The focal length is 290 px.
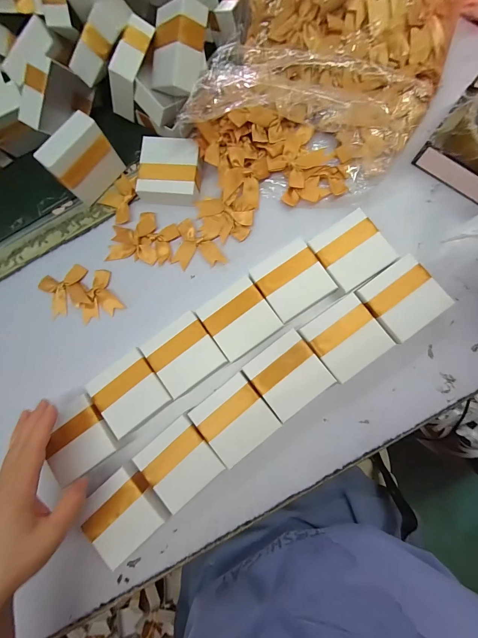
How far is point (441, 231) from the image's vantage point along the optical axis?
1.070 feet

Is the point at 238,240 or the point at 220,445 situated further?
the point at 238,240

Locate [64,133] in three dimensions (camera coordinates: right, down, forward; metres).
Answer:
(-0.181, -0.192, 0.295)

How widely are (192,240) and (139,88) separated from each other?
170mm

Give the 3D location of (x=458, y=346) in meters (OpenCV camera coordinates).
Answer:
(0.238, 0.030, 0.310)

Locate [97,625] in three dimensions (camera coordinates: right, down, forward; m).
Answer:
(-0.442, 0.960, 0.894)

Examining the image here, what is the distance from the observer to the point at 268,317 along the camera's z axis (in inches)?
12.03

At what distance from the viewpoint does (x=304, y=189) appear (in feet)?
1.106

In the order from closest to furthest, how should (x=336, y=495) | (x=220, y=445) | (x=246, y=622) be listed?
(x=246, y=622) < (x=220, y=445) < (x=336, y=495)

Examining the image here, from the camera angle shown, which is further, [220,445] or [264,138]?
[264,138]

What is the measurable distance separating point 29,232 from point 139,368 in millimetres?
240

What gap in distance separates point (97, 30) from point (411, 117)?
1.124ft

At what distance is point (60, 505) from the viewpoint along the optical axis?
255 millimetres

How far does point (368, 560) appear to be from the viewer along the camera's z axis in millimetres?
224

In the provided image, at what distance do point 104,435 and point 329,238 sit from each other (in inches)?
12.58

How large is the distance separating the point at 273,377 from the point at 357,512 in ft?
0.603

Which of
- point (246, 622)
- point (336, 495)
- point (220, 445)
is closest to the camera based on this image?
point (246, 622)

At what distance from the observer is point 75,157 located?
1.009 ft

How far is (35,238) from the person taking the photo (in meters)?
0.366

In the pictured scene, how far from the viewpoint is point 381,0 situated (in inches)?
11.37

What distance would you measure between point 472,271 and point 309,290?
188 mm

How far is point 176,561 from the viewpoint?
0.998 ft

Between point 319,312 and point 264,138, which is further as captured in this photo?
point 264,138
